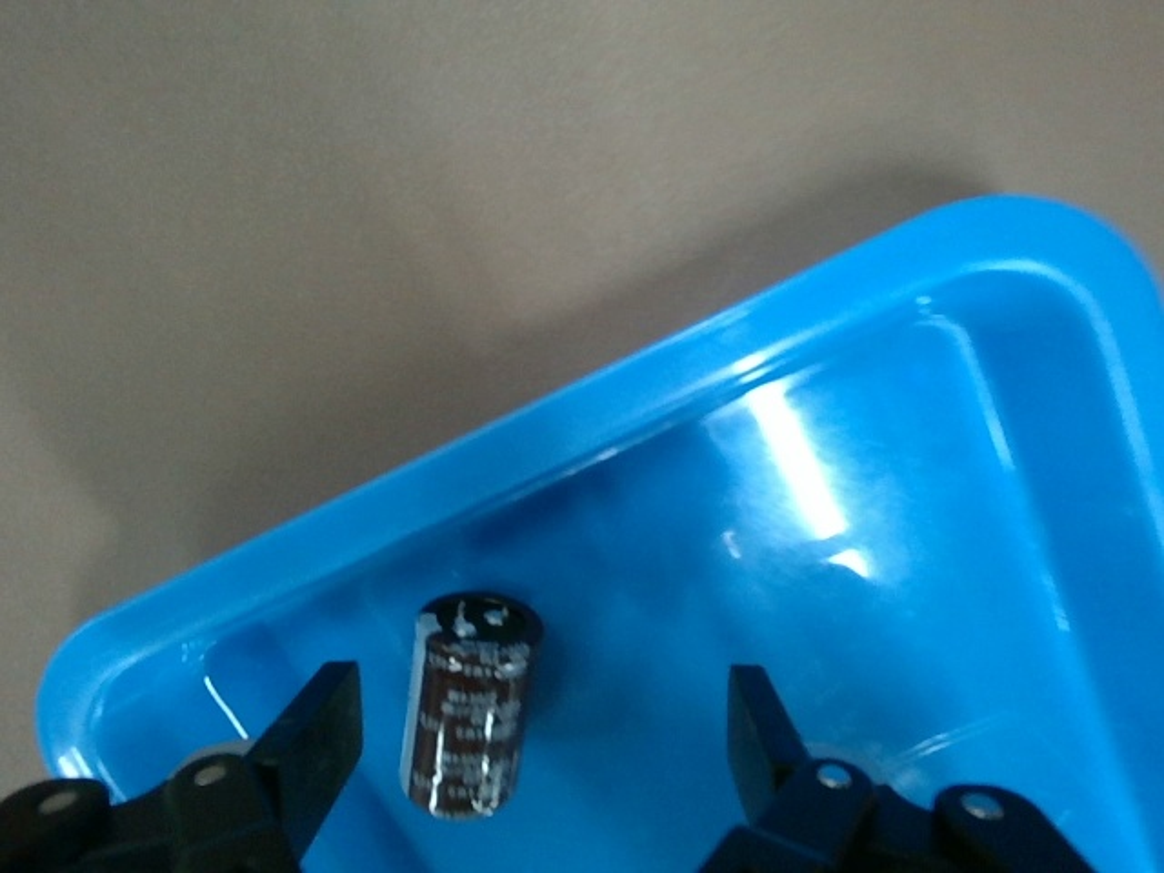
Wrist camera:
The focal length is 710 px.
At full length, the capacitor measures close to 54 millimetres.
In reality, the capacitor is 27 millimetres wide.
